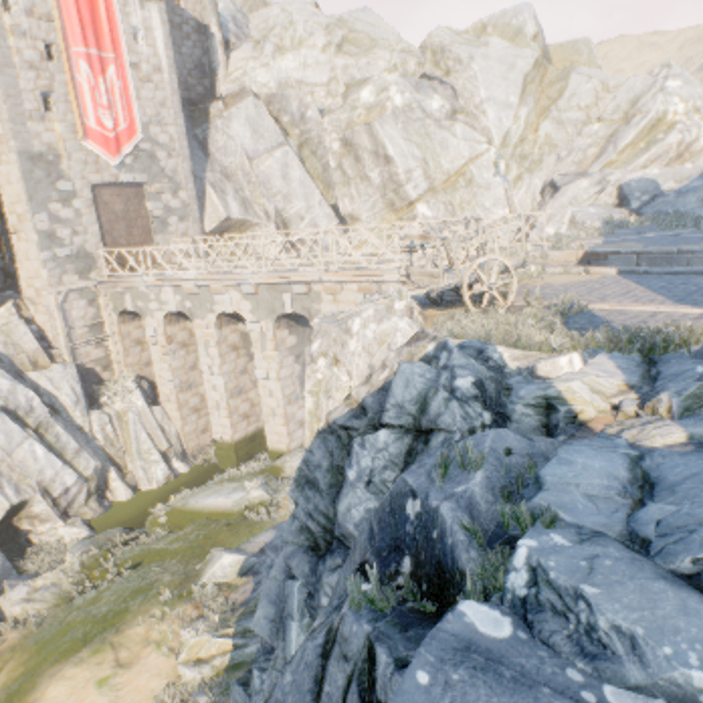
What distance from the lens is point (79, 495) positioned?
24.1 metres

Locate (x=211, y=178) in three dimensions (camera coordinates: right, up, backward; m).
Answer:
(-7.49, 9.10, -35.12)

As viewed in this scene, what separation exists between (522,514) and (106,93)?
29.4m

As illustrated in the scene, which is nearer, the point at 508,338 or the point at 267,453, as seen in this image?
the point at 508,338

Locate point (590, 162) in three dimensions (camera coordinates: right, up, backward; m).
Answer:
(13.11, 10.22, -36.23)

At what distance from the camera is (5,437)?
22677 millimetres

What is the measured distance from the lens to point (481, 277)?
12.5 meters

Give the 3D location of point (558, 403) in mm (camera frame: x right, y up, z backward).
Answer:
(2276, -586, -7097)

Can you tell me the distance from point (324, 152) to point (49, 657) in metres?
31.1

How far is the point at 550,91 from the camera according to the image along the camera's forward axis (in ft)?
132

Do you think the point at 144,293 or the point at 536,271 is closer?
the point at 536,271

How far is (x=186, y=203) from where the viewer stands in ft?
108

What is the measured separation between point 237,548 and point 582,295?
11892 millimetres

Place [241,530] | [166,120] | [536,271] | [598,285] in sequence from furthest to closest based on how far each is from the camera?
1. [166,120]
2. [241,530]
3. [536,271]
4. [598,285]

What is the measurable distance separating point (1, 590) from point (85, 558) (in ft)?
11.0

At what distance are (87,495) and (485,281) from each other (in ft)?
61.4

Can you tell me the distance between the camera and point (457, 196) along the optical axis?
3750 centimetres

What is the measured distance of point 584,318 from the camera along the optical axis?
38.7 ft

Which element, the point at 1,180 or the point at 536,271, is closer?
the point at 536,271

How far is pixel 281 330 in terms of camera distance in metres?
24.4

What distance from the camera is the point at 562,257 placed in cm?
2076

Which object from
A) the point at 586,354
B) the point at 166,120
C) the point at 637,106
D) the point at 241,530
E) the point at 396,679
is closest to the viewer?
the point at 396,679

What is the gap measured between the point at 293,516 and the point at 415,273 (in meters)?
5.77
